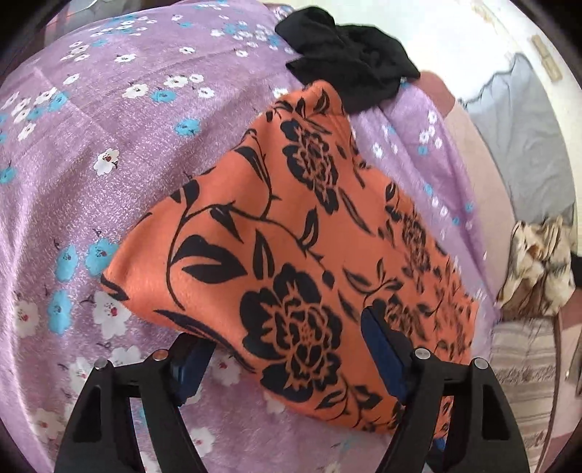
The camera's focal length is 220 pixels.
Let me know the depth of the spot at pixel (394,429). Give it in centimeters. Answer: Around 12.2 cm
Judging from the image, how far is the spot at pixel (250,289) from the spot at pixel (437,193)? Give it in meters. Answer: Around 0.506 m
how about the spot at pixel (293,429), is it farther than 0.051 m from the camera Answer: Yes
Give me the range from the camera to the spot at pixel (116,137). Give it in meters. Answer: Around 0.108 m
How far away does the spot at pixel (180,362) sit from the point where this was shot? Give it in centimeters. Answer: Around 6.6 cm
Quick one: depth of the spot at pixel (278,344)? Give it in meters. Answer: Around 0.096 m
